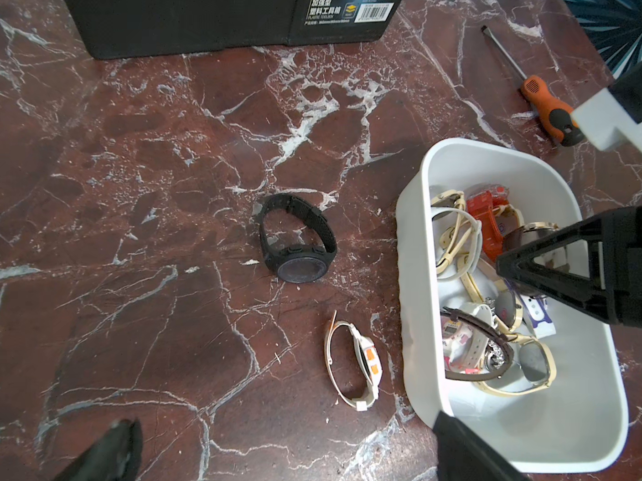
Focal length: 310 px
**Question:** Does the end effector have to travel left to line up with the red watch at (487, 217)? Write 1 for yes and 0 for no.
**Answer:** 0

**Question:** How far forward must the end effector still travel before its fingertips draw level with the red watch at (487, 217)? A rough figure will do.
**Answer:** roughly 22 cm

